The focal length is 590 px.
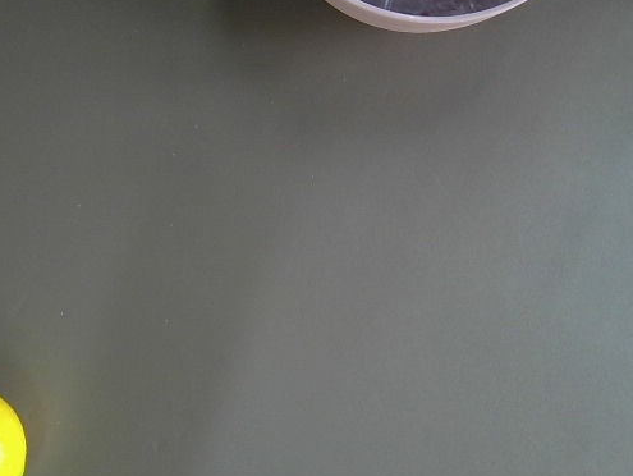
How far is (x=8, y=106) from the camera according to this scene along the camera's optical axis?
0.39 m

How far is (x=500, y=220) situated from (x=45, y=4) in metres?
0.34

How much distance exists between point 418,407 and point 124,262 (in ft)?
0.72

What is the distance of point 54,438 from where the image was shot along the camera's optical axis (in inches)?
15.65

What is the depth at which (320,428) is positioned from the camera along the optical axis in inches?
15.84

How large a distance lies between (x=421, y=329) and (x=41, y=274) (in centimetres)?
25.9

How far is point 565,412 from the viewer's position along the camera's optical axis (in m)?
0.41

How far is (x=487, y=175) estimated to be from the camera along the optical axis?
40.3 centimetres

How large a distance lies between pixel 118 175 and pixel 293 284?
14.0 cm

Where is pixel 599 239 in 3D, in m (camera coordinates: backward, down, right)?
(-0.406, 0.001, 0.190)

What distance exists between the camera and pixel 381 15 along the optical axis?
314mm

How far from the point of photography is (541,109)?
1.323 feet

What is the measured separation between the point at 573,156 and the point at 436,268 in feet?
0.39

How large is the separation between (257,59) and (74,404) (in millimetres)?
264

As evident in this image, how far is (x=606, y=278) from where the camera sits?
406 millimetres

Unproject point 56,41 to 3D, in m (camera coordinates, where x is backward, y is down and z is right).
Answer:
(-0.393, -0.134, -0.177)

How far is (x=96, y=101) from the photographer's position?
0.40 meters

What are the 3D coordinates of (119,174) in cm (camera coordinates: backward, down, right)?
(-39.6, -4.3, -13.4)
